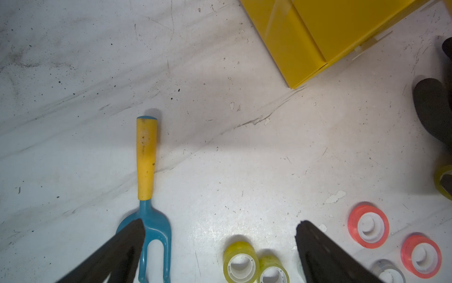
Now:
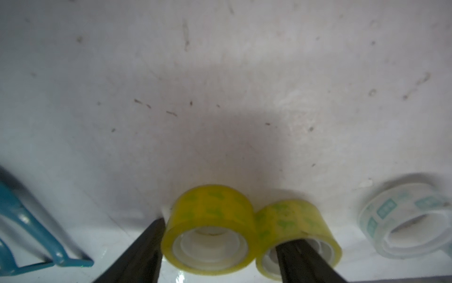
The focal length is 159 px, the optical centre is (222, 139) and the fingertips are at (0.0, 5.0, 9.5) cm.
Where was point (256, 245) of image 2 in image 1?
[258, 269]
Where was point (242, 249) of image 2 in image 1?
[253, 272]
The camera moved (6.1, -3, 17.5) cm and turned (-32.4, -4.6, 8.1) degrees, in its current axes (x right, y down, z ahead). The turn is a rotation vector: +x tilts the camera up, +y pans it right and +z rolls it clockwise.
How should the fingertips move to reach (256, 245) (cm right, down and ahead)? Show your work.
Match in image 1: (258, 269)
Lens distortion: small, but non-square pixels can throw off triangulation
Depth: about 7.6 cm
Right of the camera: about 1.6 cm
Down from the camera: about 4.7 cm
From the fingertips = (right, down, depth) - fingertips = (1.6, 4.7, 7.6) - (0.0, 5.0, 9.5) = (1.6, -0.3, -1.9) cm
Between the fingers? maybe
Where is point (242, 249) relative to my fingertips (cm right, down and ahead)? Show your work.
Match in image 1: (253, 272)
Lens distortion: small, but non-square pixels can throw off triangulation
Depth: about 8.0 cm
Right of the camera: about 1.0 cm
Down from the camera: about 5.2 cm
From the fingertips = (right, down, depth) - fingertips = (1.0, 5.2, 8.0) - (0.0, 5.0, 9.5) = (1.0, 0.2, -1.5) cm
Between the fingers? yes
